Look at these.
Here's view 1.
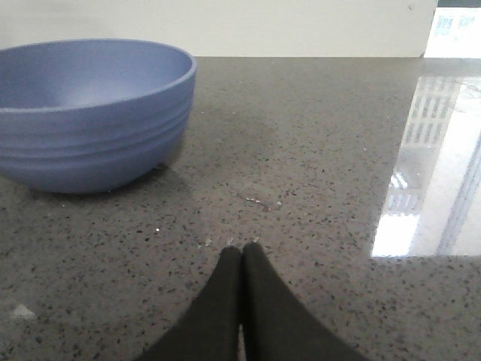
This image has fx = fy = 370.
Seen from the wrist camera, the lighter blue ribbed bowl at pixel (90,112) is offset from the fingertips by 72 mm to the left.
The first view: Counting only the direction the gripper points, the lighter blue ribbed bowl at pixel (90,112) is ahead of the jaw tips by 76 mm.
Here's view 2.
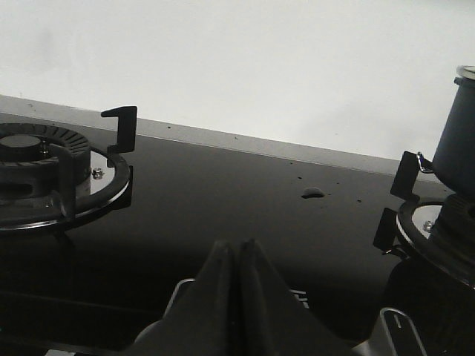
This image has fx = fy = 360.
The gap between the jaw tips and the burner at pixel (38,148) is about 268 mm.
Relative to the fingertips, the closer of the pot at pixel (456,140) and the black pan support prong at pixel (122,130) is the pot.
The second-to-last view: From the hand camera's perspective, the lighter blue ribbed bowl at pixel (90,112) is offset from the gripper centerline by 36 mm up.
